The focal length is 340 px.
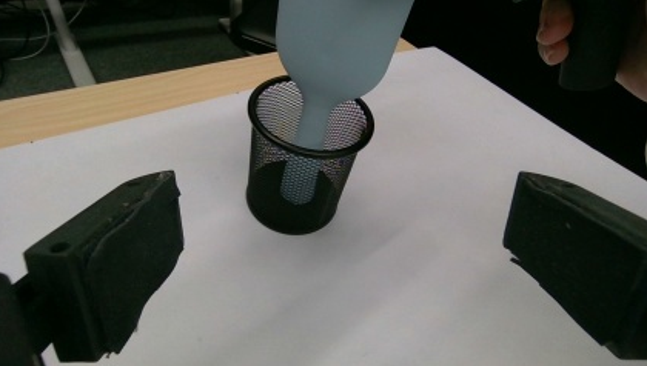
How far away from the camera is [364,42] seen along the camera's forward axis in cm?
18.5

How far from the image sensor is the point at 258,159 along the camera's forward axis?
241 millimetres

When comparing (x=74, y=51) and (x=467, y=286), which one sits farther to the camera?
(x=74, y=51)

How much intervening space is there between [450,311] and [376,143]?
19.3cm

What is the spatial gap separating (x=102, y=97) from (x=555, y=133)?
598mm

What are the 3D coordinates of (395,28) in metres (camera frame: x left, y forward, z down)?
(-0.039, 0.183, -0.085)

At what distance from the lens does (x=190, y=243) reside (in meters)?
0.26

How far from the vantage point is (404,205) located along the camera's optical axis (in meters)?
0.33

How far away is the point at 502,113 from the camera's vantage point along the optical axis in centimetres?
49.1

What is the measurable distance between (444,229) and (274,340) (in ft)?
0.61

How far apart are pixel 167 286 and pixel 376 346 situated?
154 millimetres

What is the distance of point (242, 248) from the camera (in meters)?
0.27

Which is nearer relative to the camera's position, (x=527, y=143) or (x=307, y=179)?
(x=307, y=179)

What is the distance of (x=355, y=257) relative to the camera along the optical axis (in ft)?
0.92

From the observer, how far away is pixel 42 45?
1388mm

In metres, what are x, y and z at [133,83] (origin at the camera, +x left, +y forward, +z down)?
(0.228, 0.398, -0.119)

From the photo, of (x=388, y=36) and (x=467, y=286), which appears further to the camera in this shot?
(x=467, y=286)
